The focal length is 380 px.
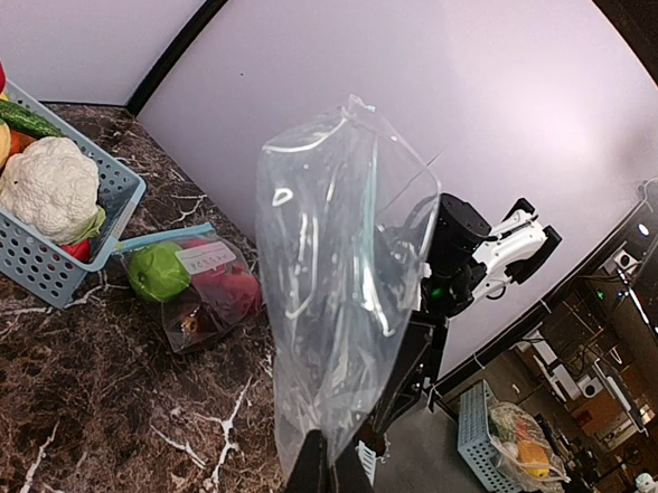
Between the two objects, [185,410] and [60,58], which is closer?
[185,410]

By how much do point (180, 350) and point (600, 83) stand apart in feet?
3.010

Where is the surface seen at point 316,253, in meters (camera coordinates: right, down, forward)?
(-0.004, 0.002, 0.121)

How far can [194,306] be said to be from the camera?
16.45 inches

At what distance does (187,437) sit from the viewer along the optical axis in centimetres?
34.9

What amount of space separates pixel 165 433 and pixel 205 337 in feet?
0.397

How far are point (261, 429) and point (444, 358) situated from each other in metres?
0.550

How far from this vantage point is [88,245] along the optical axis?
348 millimetres

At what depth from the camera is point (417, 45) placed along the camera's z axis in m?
0.701

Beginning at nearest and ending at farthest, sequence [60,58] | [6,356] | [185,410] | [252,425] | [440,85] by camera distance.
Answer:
1. [6,356]
2. [185,410]
3. [252,425]
4. [60,58]
5. [440,85]

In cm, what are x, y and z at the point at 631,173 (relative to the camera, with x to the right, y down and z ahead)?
(68.0, -15.9, 66.6)

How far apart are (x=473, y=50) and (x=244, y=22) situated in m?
0.503

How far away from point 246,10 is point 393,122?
421 mm

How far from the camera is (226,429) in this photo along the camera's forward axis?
0.395m

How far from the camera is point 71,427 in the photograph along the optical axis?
25.7cm

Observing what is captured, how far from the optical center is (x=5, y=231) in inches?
10.39

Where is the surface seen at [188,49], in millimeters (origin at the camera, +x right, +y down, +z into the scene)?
(-330, -465, 785)

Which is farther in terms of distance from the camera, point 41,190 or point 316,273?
point 41,190

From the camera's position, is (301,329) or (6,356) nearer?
(301,329)

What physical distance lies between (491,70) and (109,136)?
2.523ft

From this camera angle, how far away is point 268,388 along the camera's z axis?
19.78 inches

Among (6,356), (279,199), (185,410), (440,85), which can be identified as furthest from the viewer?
(440,85)

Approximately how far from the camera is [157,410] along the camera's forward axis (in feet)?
1.132
